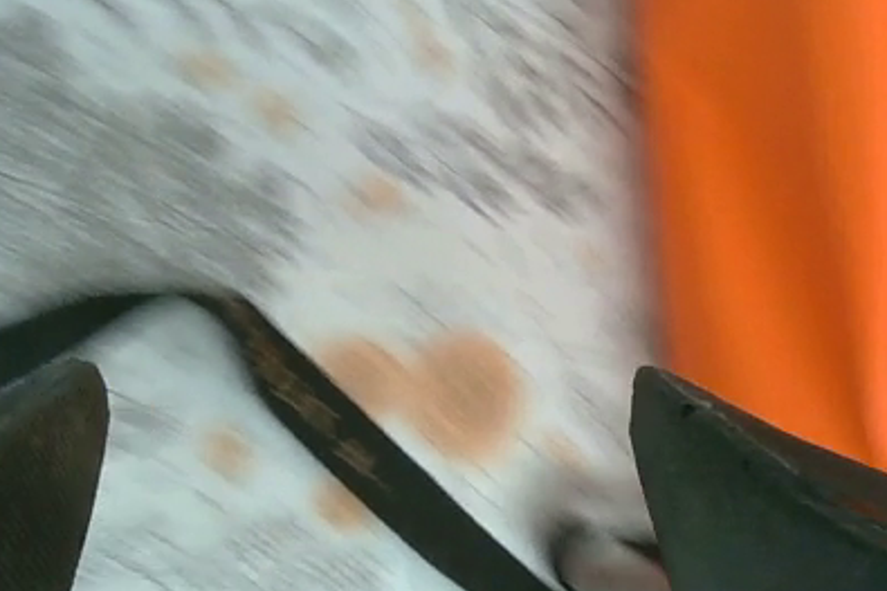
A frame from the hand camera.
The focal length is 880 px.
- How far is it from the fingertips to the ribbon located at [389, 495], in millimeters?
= 159
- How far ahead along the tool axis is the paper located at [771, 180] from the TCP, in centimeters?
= 13.7
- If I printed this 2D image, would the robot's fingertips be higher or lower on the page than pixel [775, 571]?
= higher
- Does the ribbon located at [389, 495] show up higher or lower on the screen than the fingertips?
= lower
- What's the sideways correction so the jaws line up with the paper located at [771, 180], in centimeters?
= 13.9 right
